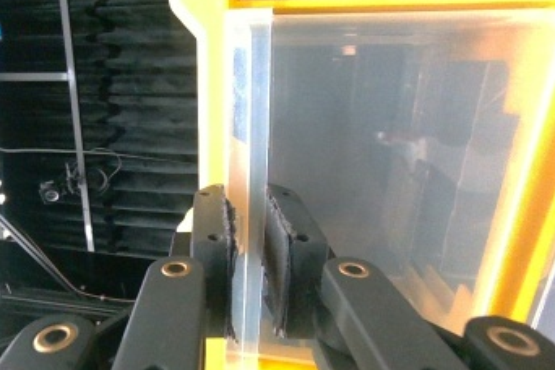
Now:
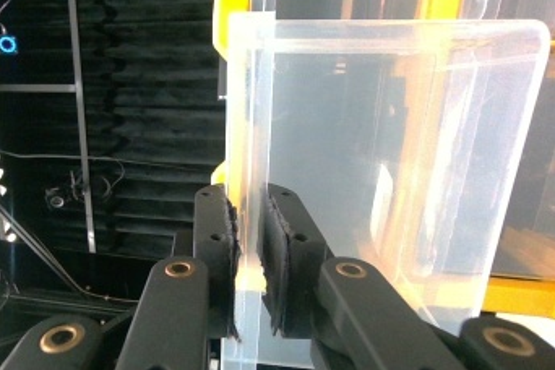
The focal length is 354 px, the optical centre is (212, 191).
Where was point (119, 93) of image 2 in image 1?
[114, 81]
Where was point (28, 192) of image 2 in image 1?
[21, 185]
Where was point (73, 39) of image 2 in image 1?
[64, 25]
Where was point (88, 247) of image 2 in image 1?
[86, 242]
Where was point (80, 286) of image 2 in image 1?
[74, 286]
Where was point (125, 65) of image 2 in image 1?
[120, 51]
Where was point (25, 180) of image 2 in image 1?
[18, 173]
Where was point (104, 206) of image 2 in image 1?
[101, 199]
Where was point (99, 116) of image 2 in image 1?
[94, 105]
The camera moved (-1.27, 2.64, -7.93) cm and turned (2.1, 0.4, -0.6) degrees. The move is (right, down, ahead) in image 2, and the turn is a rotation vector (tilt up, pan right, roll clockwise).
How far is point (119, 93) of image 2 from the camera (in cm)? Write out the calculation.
Match in image 1: (114, 81)
Lens distortion: small
With the camera's turn undone = (114, 81) rotated by (-2.1, -0.4, 0.6) degrees = (113, 94)
Disparity in x = 113 - 119 = -6 px, too small to triangulate
Estimated depth ≈ 206.0 cm
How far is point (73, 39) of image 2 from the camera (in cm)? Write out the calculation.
Match in image 1: (64, 25)
Lens distortion: small
With the camera's turn undone = (64, 25) rotated by (-2.1, -0.4, 0.6) degrees = (65, 39)
Disparity in x = 65 - 73 = -8 px, too small to triangulate
Estimated depth ≈ 197.1 cm
